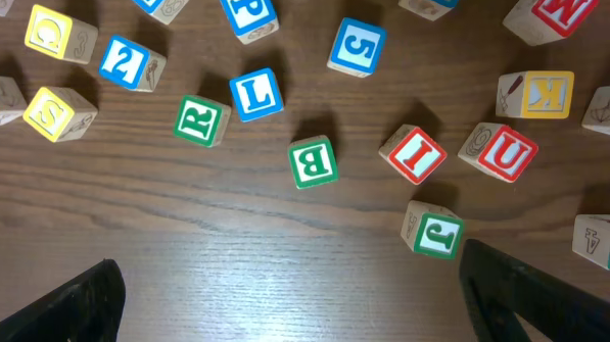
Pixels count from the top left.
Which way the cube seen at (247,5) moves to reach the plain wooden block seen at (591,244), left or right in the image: right.
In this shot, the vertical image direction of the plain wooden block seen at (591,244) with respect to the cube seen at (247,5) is down.
